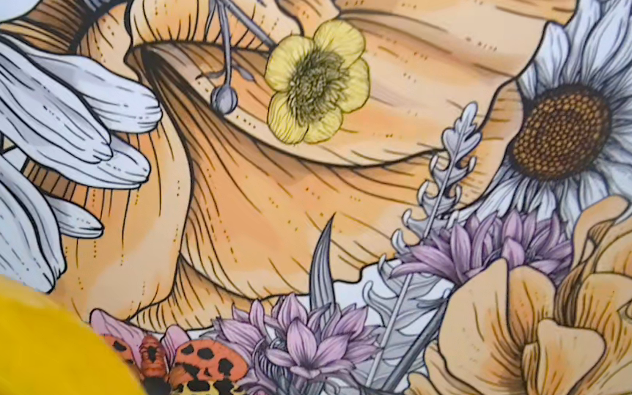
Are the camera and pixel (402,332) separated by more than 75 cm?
no
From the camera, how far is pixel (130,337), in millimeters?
I'd say 329 mm.
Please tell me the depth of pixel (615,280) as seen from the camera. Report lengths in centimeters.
Depth: 38.0 cm.
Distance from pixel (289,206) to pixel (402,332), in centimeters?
I get 12.5 cm.
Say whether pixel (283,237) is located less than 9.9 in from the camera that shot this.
no
